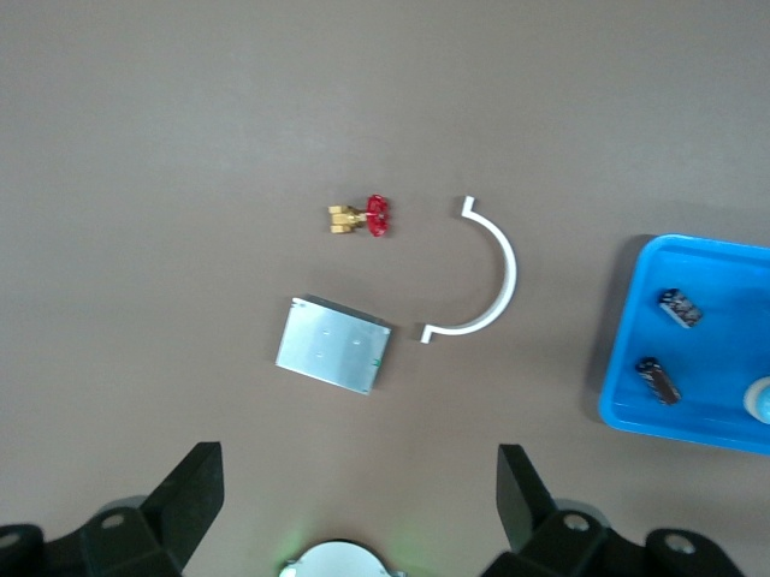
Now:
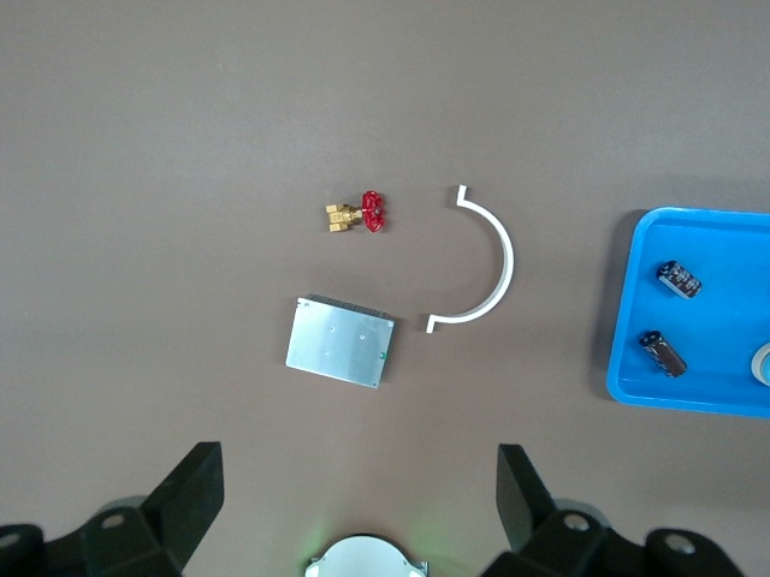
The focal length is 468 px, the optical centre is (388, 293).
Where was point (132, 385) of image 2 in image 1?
[118, 373]
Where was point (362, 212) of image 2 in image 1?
[366, 215]
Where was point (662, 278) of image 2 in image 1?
[663, 305]
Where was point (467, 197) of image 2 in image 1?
[473, 209]
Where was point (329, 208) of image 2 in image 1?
[332, 209]
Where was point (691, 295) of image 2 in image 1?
[691, 324]
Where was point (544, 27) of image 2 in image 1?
[565, 42]
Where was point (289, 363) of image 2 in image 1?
[279, 363]
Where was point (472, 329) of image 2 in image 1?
[468, 342]
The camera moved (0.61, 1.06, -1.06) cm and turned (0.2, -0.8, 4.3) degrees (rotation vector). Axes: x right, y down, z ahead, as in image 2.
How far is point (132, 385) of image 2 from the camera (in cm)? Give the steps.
In image 1: (118, 373)
Lens distortion: small
Without the rotation = (118, 373) rotated by (-0.2, 0.8, -4.3) degrees = (133, 394)
Parallax in y = 394 - 385 = 9 px, too small to triangulate
Estimated depth ≈ 69.5 cm
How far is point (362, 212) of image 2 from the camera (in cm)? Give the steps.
In image 1: (366, 215)
Lens distortion: small
Without the rotation = (366, 215) rotated by (-0.2, 0.8, -4.3) degrees = (367, 218)
Parallax in y = 218 - 212 = 6 px, too small to triangulate
Estimated depth ≈ 57.8 cm
